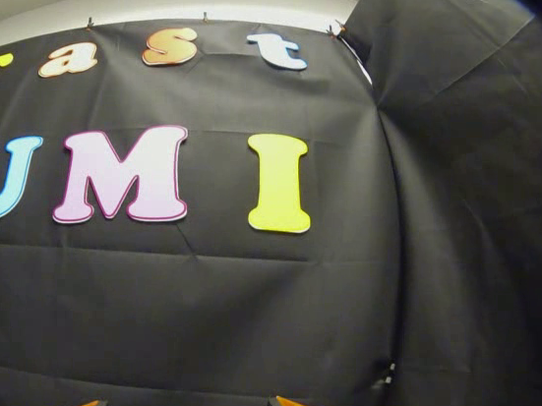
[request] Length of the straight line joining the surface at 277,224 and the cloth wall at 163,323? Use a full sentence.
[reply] The real-world distance between the surface at 277,224 and the cloth wall at 163,323 is approximately 12.8 inches.
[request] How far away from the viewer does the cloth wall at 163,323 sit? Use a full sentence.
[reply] The estimated depth of the cloth wall at 163,323 from the camera is 21.5 inches.
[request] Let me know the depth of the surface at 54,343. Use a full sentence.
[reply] Seen from the camera, the surface at 54,343 lies at a depth of 18.9 inches.
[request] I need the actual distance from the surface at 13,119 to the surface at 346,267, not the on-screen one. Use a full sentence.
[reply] The straight-line distance between the surface at 13,119 and the surface at 346,267 is 37.6 inches.
